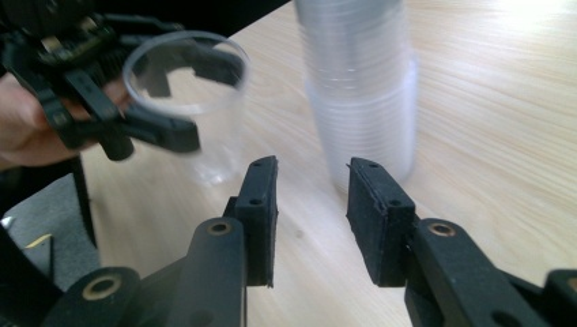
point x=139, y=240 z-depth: 272 millimetres
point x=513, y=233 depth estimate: 183 millimetres
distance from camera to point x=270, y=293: 204 millimetres
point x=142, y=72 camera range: 200 millimetres
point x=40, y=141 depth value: 206 millimetres
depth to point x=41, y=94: 156 millimetres
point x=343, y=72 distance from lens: 159 millimetres
